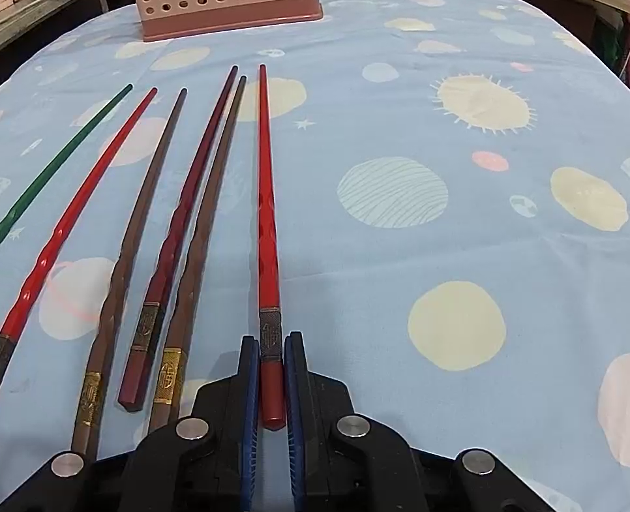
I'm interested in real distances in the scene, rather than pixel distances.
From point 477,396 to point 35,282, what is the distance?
181 mm

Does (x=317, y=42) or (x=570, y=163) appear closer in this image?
(x=570, y=163)

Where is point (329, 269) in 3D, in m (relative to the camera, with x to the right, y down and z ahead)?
(0.005, 0.005, 0.149)

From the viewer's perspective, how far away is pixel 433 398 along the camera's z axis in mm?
116

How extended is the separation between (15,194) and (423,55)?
296 millimetres

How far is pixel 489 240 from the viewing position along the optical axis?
6.07 inches

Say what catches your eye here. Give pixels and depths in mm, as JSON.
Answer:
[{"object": "red chopstick", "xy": [267, 217], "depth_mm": 165}]

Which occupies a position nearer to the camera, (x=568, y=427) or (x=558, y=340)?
(x=568, y=427)

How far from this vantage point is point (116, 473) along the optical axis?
0.062 meters

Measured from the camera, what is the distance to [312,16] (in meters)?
0.336

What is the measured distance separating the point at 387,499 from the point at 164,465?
1.49 inches

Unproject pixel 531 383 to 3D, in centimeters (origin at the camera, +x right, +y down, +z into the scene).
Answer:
(7.2, 4.2, 11.5)

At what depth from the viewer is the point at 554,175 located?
0.586ft

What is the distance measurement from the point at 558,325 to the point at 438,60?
0.702ft

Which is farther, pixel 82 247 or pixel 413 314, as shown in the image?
pixel 82 247

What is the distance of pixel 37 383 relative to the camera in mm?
120

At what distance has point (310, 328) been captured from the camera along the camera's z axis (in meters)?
0.134

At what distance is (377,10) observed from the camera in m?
0.353
